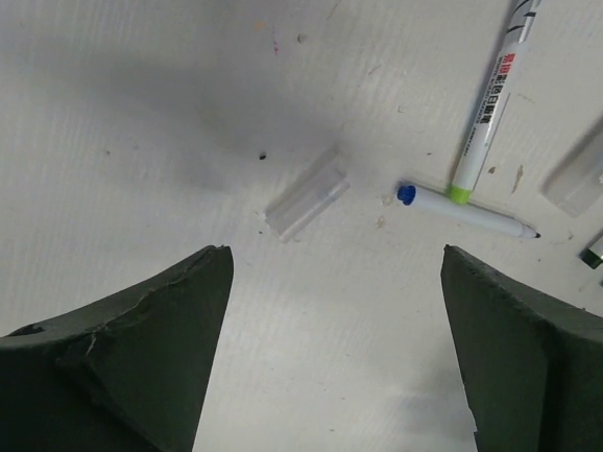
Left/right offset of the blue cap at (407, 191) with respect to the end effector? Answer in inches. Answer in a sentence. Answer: Lining my fingers up with the blue cap at (407, 191) takes a sideways move of 1.3 in to the right.
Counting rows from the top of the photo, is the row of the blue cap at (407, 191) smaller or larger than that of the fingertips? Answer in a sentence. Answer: The row number is smaller for the blue cap at (407, 191).
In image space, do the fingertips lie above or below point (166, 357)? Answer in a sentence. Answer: The fingertips appear above point (166, 357) in the image.
